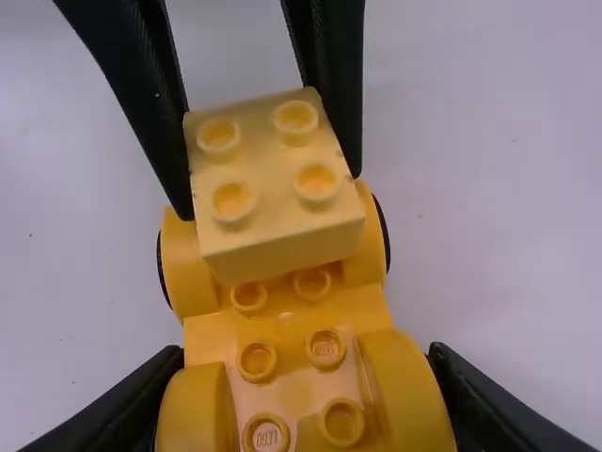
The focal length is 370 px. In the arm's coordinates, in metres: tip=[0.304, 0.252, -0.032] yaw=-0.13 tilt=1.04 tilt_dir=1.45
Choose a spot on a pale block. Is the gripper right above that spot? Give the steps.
Pale block: at (273, 179)
Spot straight below the gripper: (304, 365)
Offset right in the image: about -0.005 m
Offset up in the image: about 0.027 m
Image right, in the arm's axes = (cos(yaw), sin(yaw)) = (cos(-0.13), sin(-0.13)) = (0.992, -0.130)
Image up, in the arm's axes = (-sin(yaw), cos(yaw)) = (0.130, 0.992)
Move = offset right * image right + offset up * image up = -0.005 * (0.992, -0.130) + 0.027 * (0.130, 0.992) = (-0.001, 0.027) m
New position = tip + move = (0.304, 0.252) + (-0.001, 0.027) = (0.303, 0.279) m
Distance to move = sqrt((-0.001)^2 + 0.027^2) = 0.027 m
Lined up (within 0.02 m)? 0.027 >= 0.02, so no
